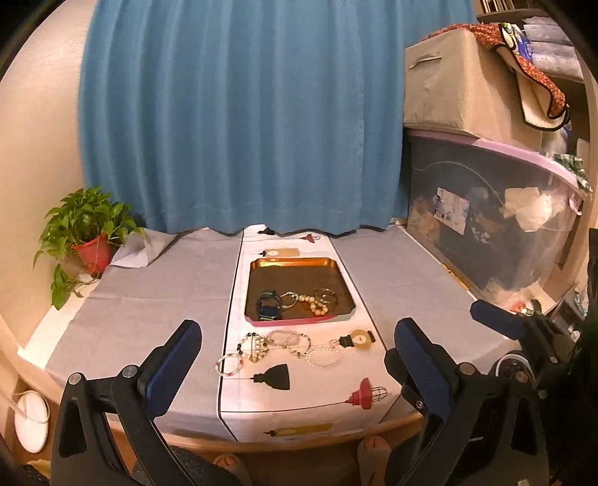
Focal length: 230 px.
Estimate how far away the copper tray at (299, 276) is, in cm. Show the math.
Actual size ≈ 26.4 cm
Edges: (247, 292), (348, 291)
Size in pixels = √((348 − 247)² + (292 − 291)²) = 101 px
Distance = focal length × actual size ÷ size in pixels = 230 × 26.4 ÷ 101 = 60.1 cm
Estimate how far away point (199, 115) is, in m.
0.655
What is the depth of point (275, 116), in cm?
64.7
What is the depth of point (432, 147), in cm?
64.1
